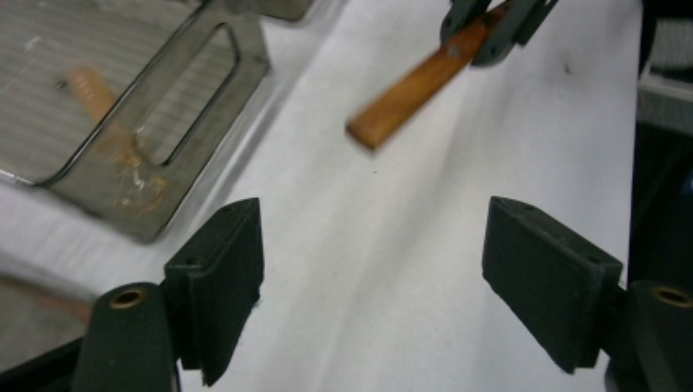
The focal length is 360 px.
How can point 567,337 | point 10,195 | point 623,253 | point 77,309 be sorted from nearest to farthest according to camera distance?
point 567,337
point 77,309
point 623,253
point 10,195

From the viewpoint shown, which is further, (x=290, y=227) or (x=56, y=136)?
(x=56, y=136)

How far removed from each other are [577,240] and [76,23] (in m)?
0.360

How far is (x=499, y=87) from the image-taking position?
24.3 cm

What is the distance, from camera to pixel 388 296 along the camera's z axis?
0.184 metres

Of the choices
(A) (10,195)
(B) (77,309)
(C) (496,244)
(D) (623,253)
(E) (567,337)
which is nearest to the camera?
(E) (567,337)

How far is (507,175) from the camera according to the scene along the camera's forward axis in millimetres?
213

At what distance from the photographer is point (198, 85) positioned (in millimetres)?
244

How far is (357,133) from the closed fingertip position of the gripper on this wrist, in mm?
39

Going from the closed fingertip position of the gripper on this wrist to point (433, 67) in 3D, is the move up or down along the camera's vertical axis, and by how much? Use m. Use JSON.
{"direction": "up", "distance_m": 0.062}

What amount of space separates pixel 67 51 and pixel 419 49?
0.261 m

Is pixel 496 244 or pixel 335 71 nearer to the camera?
pixel 496 244

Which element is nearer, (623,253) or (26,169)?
(623,253)

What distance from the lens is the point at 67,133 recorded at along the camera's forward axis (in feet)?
0.753

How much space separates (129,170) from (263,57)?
4.74 inches

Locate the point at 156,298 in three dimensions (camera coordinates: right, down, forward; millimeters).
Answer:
(-34, 18, 63)

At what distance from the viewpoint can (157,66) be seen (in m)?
0.155

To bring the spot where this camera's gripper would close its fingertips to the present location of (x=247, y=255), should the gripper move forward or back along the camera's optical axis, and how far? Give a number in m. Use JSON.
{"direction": "back", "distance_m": 0.027}

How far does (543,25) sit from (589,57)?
0.042m

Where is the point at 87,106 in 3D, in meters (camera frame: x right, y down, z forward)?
(-0.161, -0.056, 0.219)

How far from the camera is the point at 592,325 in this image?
68 mm

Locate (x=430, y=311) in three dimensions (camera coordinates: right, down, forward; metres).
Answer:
(0.043, 0.059, 0.181)

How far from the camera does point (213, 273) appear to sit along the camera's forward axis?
6.7 cm

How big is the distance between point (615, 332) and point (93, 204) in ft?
0.594

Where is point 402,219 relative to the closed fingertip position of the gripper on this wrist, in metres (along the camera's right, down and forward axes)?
(0.023, 0.006, 0.089)

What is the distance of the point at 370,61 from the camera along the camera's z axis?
25.6 cm

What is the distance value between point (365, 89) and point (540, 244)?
18.9 cm
